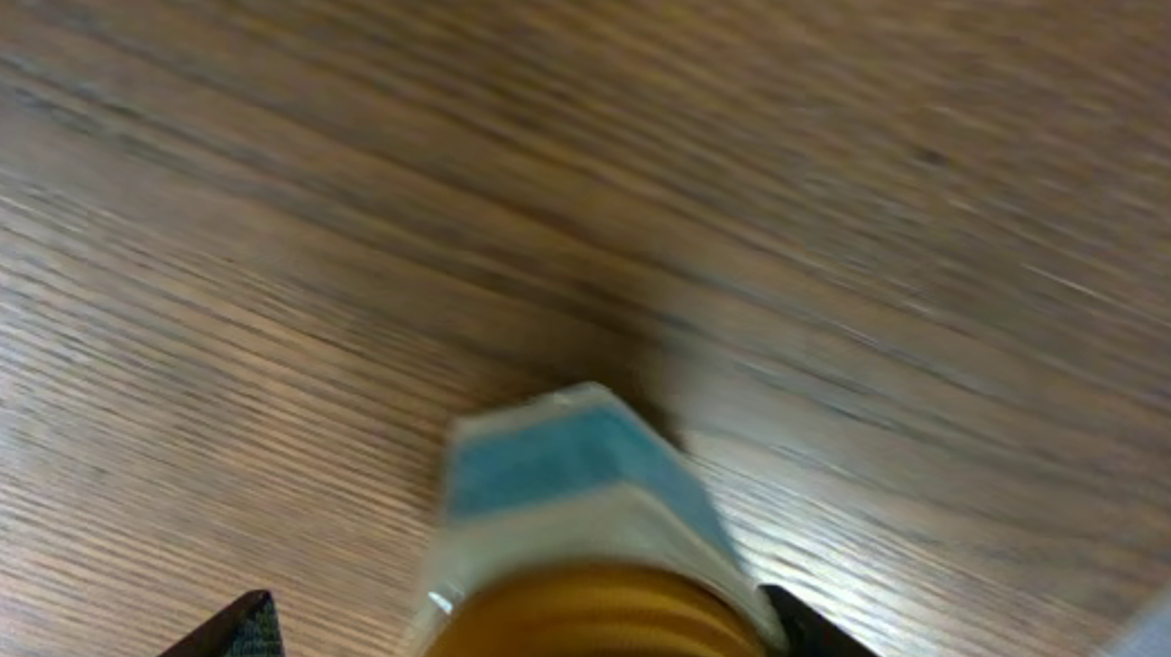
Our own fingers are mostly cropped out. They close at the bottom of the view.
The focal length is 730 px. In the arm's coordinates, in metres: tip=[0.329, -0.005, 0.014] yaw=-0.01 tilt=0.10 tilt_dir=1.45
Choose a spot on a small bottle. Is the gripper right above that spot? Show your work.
Small bottle: pixel (595, 640)
Going straight down, the gripper lands at: (514, 518)
Offset right in the image ≈ 0.008 m
Offset up in the image ≈ 0.017 m (as if seen from straight overhead; perspective puts the point's pixel below the landing spot)
Image right, in the arm's axes = (cos(yaw), sin(yaw)) = (cos(-0.01), sin(-0.01)) = (1.000, -0.010)
Image up, in the arm's axes = (-sin(yaw), cos(yaw)) = (0.010, 1.000)
Move = offset right × image right + offset up × image up = 0.008 × (1.000, -0.010) + 0.017 × (0.010, 1.000) = (0.008, 0.017) m
New position = tip + move = (0.329, -0.005) + (0.008, 0.017) = (0.337, 0.012) m
Distance to move = √(0.008² + 0.017²) = 0.019 m
Lined up (within 0.02 m)? 0.019 < 0.02, so yes
